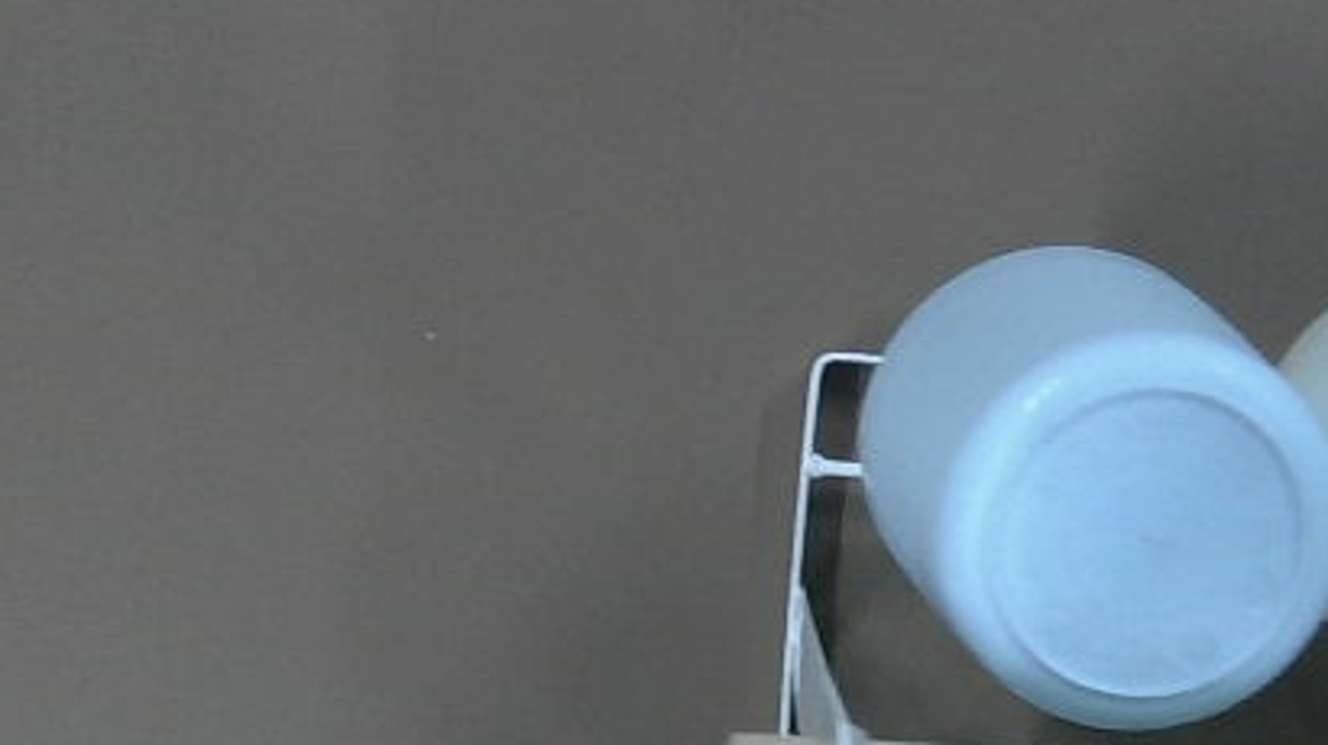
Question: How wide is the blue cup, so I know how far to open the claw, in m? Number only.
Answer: 0.065

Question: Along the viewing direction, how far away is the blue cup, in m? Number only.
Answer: 0.236

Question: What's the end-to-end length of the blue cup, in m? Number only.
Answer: 0.092

